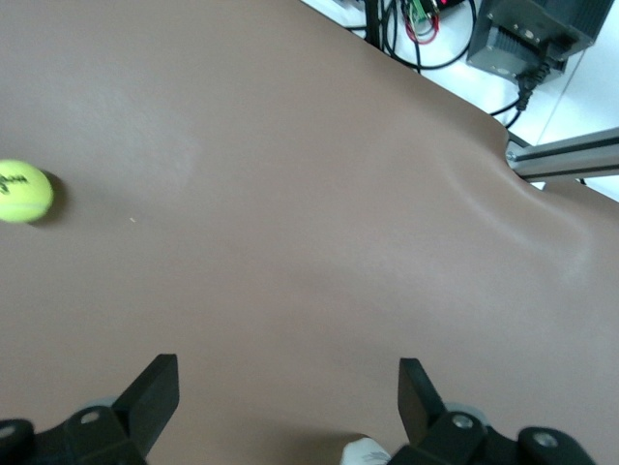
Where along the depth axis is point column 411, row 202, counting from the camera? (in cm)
About 53.4cm.
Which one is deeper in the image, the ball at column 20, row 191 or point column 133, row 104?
Point column 133, row 104 is more distant.
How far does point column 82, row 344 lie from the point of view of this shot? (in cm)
The camera is 48.0cm from point column 82, row 344.
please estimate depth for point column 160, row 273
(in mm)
It's 489mm away.
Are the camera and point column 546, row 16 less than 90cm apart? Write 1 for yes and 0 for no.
1
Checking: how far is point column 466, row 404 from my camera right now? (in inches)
I'd say 22.4in.
